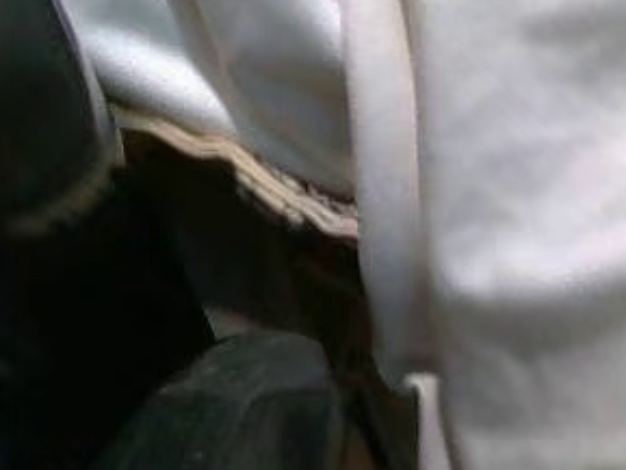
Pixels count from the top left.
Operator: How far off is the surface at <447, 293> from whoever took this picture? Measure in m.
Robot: 0.133 meters
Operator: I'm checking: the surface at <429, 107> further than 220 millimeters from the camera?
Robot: No
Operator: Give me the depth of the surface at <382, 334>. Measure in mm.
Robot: 156 millimeters
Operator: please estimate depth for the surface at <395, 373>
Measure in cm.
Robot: 16.1 centimeters
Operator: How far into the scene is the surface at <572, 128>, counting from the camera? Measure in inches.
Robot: 4.9 inches
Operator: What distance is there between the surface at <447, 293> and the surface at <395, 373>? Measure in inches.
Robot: 1.3 inches
